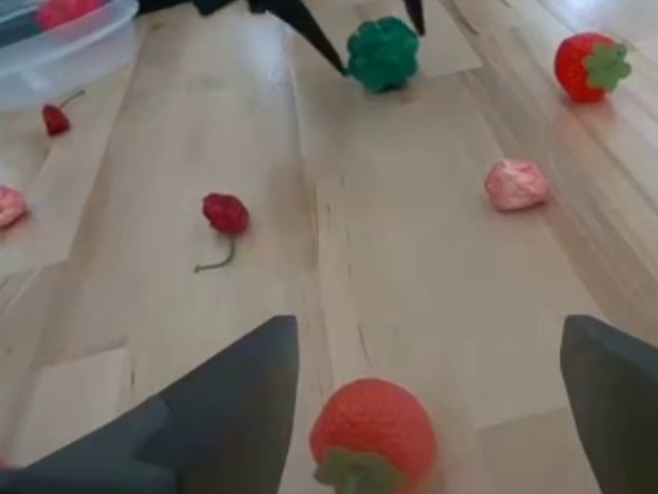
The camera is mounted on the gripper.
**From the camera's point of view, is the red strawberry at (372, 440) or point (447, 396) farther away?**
Point (447, 396)

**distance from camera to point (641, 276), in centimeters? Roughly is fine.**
24 cm

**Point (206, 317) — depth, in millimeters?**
291 mm

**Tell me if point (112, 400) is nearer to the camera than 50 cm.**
Yep

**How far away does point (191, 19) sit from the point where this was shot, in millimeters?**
617 mm

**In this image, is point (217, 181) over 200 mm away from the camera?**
Yep

